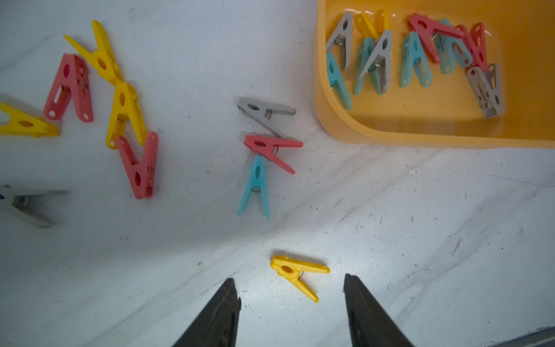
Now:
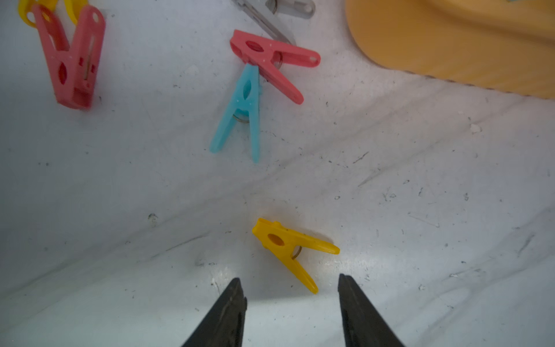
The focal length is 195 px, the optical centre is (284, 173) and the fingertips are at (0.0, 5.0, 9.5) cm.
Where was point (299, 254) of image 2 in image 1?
[303, 276]
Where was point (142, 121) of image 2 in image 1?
[188, 199]
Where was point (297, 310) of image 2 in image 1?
[305, 316]
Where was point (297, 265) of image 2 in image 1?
[303, 284]
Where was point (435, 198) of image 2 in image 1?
[391, 223]
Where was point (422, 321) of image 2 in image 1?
[392, 311]
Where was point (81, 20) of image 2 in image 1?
[147, 142]
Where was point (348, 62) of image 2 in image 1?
[321, 140]
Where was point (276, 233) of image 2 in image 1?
[286, 264]
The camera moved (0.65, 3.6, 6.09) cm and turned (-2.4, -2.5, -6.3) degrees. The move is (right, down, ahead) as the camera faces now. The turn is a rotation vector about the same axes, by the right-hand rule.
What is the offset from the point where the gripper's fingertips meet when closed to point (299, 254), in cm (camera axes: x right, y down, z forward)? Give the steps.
Same point in image 1: (303, 276)
Lens distortion: small, but non-square pixels can throw off triangulation
Depth ≈ 13.0 cm
Right of the camera ≈ 1.0 cm
Down from the camera ≈ 5.0 cm
Offset = (right, down, depth) − fingertips = (1.0, 5.0, 13.0) − (0.0, 5.0, 9.5) = (1.0, 0.0, 3.5) cm
Between the fingers? no
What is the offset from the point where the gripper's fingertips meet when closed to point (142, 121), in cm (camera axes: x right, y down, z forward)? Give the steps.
Same point in image 1: (188, 199)
Lens distortion: small
Without the rotation = (188, 199) rotated by (2.4, 2.5, 6.3) degrees = (197, 180)
Parallax in y = 180 − 121 = 59 px
Pixels from centre = 180 − 173 = 7 px
Depth = (focal length × move down − pixels from centre × move ahead) ÷ parallax = (195 × 3.6 − 7 × 6.09) ÷ 59 = (702 − 42.63) ÷ 59 = 659.37 ÷ 59 = 11.2 cm
Right of the camera ≈ -8.2 cm
Down from the camera ≈ -2.8 cm
Offset = (right, down, depth) − fingertips = (-8.2, -2.8, 11.2) − (0.0, 5.0, 9.5) = (-8.2, -7.8, 1.7) cm
Between the fingers? no
